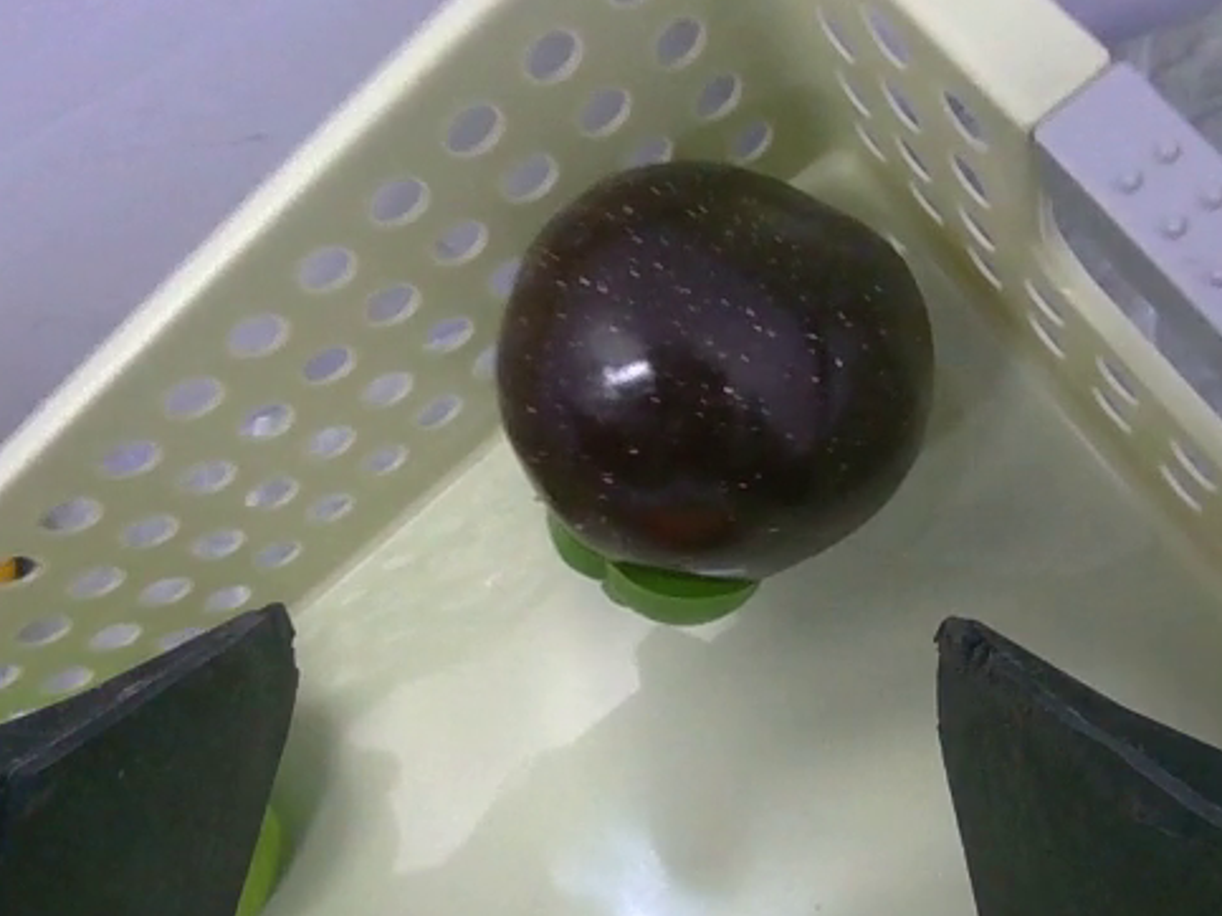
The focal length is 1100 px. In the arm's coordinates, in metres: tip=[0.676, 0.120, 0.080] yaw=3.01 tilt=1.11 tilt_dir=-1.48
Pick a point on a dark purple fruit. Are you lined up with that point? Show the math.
Dark purple fruit: at (714, 352)
Spot straight below the gripper: (742, 658)
Offset right in the image ≈ 0.017 m, after correcting for the viewing angle (in raw pixels, the point is left of the landing spot)
Offset up in the image ≈ 0.037 m
Image right, in the arm's axes = (cos(yaw), sin(yaw)) = (cos(3.01), sin(3.01)) = (-0.991, 0.131)
Image up, in the arm's axes = (-sin(yaw), cos(yaw)) = (-0.131, -0.991)
Move = offset right · image right + offset up · image up = 0.017 · (-0.991, 0.131) + 0.037 · (-0.131, -0.991) = (-0.022, -0.034) m
Goal = tip + move = (0.676, 0.120) + (-0.022, -0.034) = (0.654, 0.086) m
Length of the move = √((-0.022)² + (-0.034)²) = 0.040 m
Lined up (within 0.02 m)? 0.040 ≥ 0.02, so no
